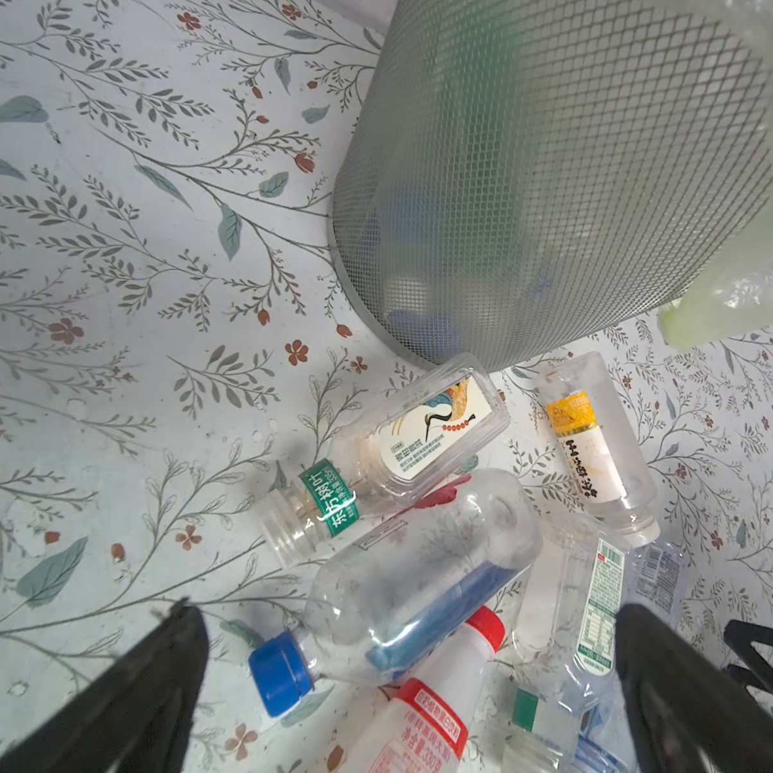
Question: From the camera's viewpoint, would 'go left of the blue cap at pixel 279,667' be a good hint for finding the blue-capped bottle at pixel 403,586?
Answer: No

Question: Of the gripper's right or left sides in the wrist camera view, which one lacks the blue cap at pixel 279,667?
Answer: Right

